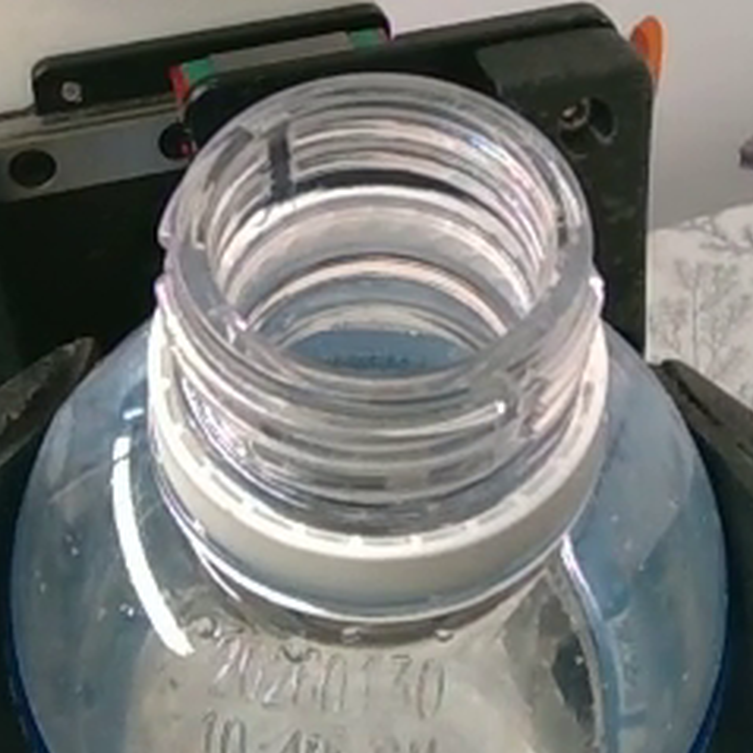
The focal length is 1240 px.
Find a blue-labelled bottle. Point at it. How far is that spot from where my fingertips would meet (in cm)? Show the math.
Where the fingertips would meet: at (375, 385), depth ~ 14.9 cm
Blue-labelled bottle: at (373, 568), depth ~ 8.6 cm
Ahead = object depth - fingertip depth = 8.6 - 14.9 = -6.3 cm
Right of the fingertips ~ 0.1 cm
Down from the fingertips ~ 0.5 cm
Distance = sqrt(ahead**2 + right**2 + down**2) = sqrt((-6.3)**2 + 0.1**2 + 0.5**2) = 6.3 cm
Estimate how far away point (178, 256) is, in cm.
9.1
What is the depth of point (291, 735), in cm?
9.2
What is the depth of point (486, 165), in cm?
10.0
